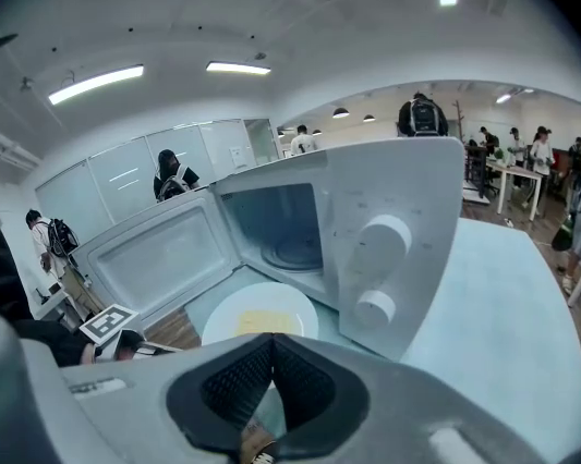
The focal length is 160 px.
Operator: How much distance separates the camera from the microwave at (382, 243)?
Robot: Somewhere near 11.1 cm.
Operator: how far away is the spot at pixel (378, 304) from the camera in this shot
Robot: Somewhere near 13.1 cm.
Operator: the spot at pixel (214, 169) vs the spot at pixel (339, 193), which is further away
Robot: My answer is the spot at pixel (214, 169).
